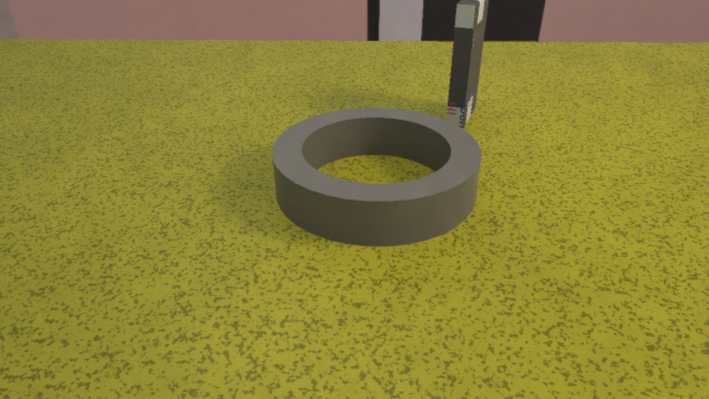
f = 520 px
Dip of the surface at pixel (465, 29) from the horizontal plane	90 deg
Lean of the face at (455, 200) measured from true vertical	0 deg
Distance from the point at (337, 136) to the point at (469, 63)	9cm
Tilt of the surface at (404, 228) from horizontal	90 deg
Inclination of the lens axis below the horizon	32 deg
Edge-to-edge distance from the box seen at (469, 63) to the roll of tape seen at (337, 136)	4cm
